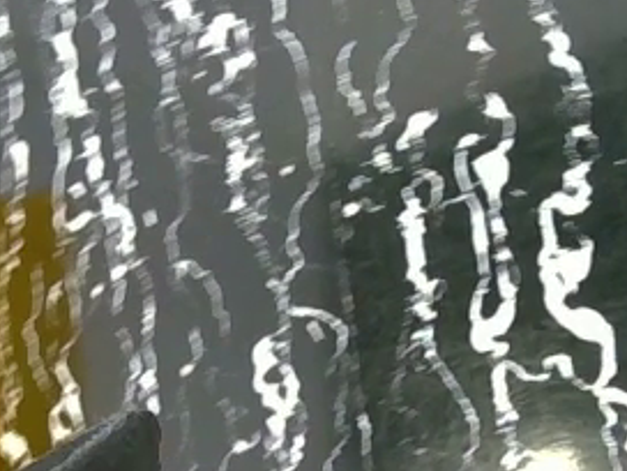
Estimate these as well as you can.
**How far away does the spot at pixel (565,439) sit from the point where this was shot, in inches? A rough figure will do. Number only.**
15

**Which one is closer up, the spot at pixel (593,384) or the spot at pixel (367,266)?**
spot at pixel (593,384)

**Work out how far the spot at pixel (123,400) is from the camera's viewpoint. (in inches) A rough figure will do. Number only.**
21

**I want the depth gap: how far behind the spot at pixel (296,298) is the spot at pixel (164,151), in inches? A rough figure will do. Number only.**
3

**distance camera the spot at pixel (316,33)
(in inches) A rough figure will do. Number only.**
20

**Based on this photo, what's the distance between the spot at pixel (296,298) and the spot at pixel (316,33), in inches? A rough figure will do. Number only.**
6

